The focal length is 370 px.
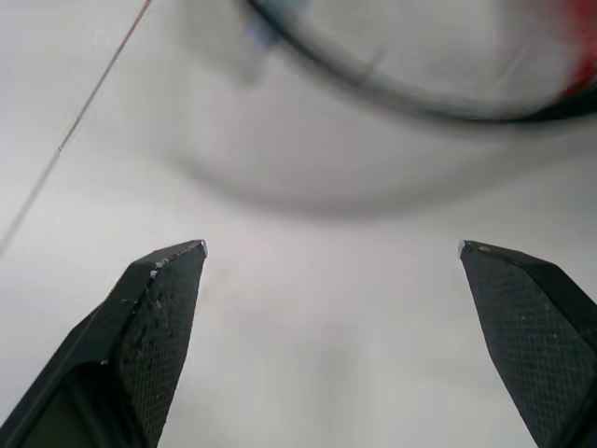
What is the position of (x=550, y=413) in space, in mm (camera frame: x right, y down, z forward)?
(45, 33, 65)

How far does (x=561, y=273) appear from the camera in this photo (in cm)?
7.1

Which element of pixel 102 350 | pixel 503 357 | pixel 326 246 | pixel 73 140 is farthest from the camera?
pixel 73 140

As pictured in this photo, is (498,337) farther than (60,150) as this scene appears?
No

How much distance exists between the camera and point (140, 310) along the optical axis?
62mm

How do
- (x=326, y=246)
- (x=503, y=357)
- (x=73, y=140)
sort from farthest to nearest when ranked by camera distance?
(x=73, y=140) > (x=326, y=246) > (x=503, y=357)

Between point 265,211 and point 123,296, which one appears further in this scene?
point 265,211

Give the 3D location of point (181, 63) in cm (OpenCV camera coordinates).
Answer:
(-6.2, -8.7, 19.3)

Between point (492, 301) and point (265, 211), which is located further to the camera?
point (265, 211)

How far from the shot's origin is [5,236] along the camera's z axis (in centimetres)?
19.4

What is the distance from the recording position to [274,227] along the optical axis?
0.538 ft

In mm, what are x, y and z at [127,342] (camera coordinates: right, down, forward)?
(-28, 19, 59)

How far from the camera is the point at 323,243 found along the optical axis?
15.9 centimetres

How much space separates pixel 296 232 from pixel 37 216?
0.465 feet

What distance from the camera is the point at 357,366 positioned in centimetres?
13.1

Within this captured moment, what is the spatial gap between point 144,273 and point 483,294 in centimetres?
7.8

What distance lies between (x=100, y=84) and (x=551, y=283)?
0.23 metres

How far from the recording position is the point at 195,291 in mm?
93

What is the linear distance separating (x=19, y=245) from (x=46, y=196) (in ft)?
0.10

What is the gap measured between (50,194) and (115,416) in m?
0.18

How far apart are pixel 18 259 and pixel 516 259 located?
0.22 m

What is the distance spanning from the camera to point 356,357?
5.23 inches

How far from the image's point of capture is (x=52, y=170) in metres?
0.20
